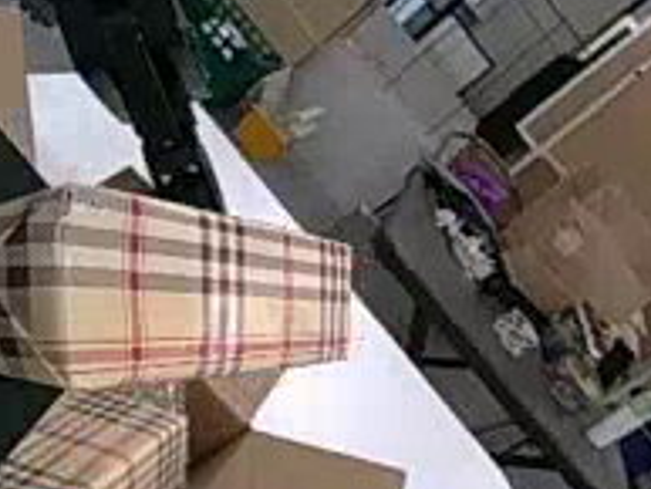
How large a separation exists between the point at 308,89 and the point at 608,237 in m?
2.14

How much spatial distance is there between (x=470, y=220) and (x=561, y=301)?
308 millimetres

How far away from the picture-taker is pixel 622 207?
170.3 centimetres

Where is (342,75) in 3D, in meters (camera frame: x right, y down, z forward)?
(0.086, -0.799, 3.556)

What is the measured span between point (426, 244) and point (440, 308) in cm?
17.4

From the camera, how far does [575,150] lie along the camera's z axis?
3267 millimetres

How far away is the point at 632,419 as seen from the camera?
4.826 feet

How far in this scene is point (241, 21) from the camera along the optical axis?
3005 mm

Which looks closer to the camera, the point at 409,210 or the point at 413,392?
the point at 413,392

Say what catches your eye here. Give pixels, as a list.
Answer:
- held plaid box (187, 298)

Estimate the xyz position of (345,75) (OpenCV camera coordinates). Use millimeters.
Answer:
(102, -799, 3556)

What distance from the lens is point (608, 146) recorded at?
3.23 m

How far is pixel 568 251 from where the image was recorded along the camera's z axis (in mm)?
1710

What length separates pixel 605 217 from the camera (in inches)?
67.30

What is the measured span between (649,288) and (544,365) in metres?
0.46

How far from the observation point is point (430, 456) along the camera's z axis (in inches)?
27.58
